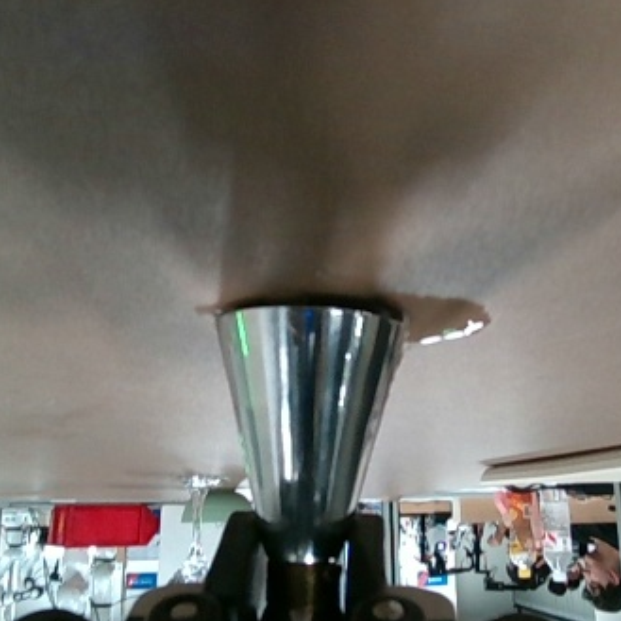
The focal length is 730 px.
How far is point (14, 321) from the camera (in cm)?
15.7
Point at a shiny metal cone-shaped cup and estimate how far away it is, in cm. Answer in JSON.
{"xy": [308, 365], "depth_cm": 13.5}
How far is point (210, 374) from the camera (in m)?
0.224
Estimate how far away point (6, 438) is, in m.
0.382
